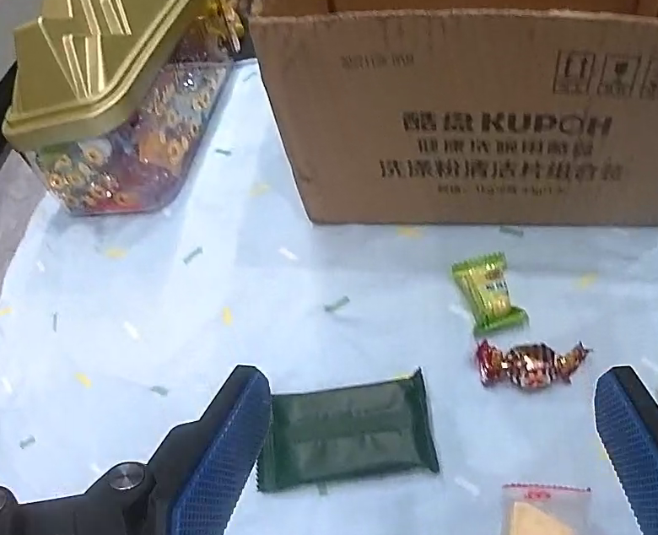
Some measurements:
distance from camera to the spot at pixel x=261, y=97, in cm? Approximately 42.2 cm.
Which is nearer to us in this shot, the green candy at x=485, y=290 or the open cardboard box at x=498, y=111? It's the open cardboard box.
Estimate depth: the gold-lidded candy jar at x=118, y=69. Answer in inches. Looks like 12.0 in.
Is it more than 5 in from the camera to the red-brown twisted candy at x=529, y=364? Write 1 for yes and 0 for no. 1
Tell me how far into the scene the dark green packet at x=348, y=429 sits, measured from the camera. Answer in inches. I'd say 9.7 in.
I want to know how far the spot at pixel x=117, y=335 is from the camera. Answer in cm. The spot at pixel x=117, y=335 sits about 31.9 cm away.
